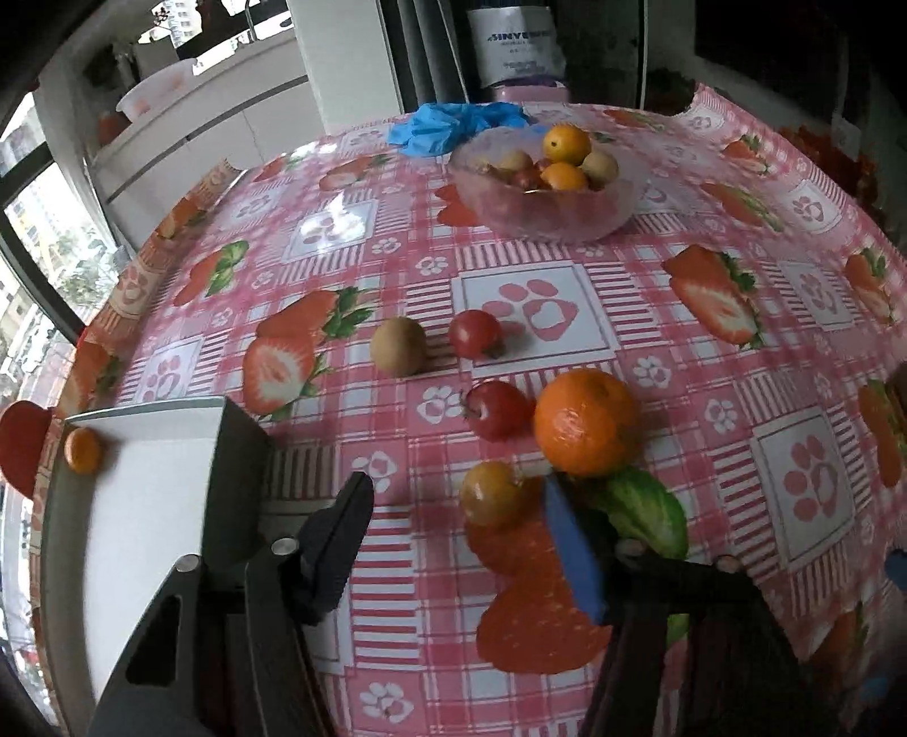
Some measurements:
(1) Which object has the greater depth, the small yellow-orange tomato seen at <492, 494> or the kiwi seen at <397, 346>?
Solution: kiwi
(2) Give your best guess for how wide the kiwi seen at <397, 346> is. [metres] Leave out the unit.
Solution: 0.025
